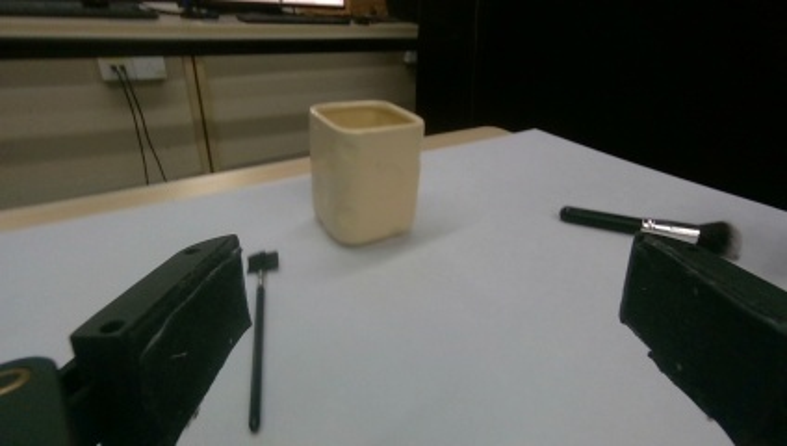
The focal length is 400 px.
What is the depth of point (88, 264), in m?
0.319
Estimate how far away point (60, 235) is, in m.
0.351
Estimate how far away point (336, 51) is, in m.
1.215
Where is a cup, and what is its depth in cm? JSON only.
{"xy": [364, 171], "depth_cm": 32.2}
